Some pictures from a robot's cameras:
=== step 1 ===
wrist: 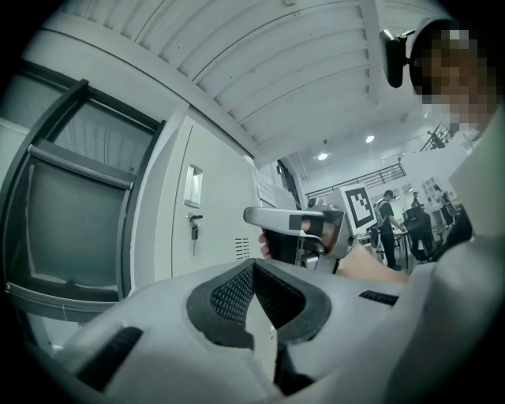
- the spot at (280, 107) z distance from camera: 1195 mm
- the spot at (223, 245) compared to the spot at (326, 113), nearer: the spot at (223, 245)
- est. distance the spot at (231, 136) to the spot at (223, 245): 1408 mm
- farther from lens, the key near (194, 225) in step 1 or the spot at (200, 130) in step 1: the spot at (200, 130) in step 1
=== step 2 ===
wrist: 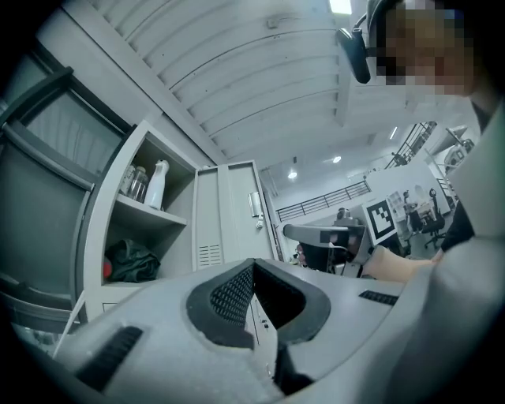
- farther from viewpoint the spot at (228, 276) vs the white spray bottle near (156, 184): the white spray bottle near (156, 184)
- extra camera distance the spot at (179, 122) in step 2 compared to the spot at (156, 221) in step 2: 617 mm
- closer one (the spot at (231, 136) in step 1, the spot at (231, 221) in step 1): the spot at (231, 221) in step 1
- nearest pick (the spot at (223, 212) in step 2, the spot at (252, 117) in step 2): the spot at (223, 212) in step 2
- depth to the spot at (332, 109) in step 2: 1210 mm
